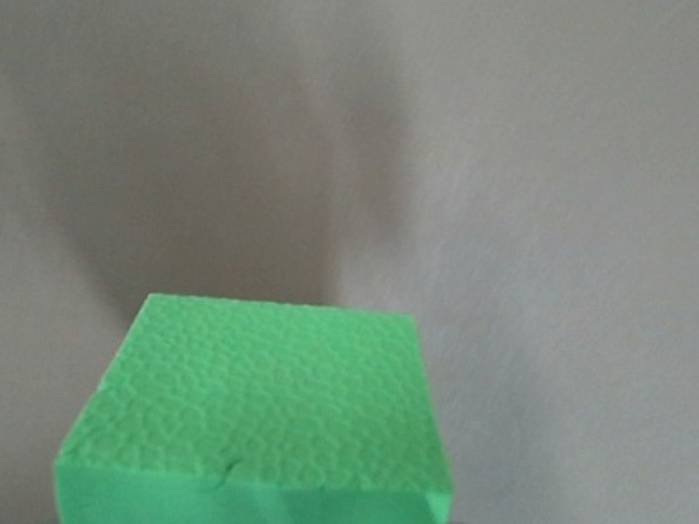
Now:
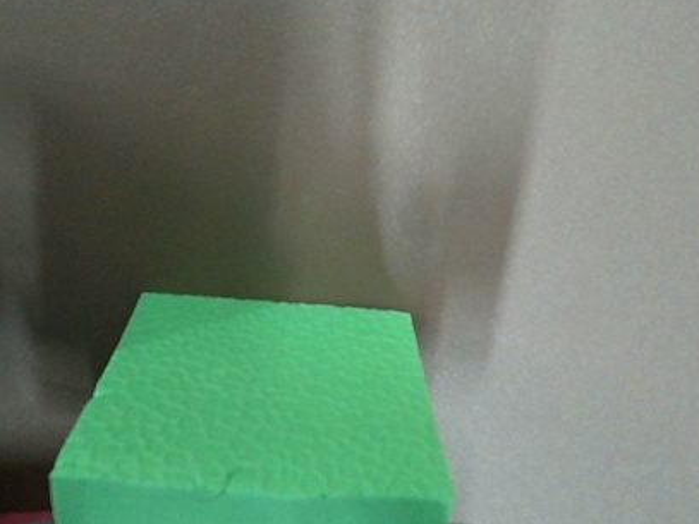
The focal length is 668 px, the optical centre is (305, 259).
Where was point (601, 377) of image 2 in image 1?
out of view
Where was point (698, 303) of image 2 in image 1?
out of view
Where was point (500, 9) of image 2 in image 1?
hidden
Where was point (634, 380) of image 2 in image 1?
out of view
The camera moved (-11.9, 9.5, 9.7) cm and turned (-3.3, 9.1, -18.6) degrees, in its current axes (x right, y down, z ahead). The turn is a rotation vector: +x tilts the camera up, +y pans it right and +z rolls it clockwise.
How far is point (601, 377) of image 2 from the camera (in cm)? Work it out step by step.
In image 1: out of view, so can't triangulate
Estimated depth ≈ 16.0 cm
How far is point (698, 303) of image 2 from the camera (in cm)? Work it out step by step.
In image 1: out of view, so can't triangulate
Estimated depth ≈ 15.2 cm
